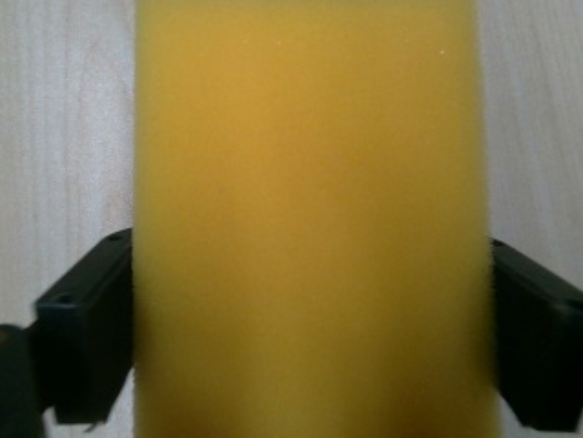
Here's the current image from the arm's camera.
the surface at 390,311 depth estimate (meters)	0.065
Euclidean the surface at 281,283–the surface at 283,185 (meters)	0.016
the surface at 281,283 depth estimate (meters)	0.063
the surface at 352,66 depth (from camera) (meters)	0.066
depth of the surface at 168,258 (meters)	0.065
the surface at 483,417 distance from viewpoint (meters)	0.070
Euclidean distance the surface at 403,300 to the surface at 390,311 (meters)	0.003
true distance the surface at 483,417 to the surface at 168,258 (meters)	0.060
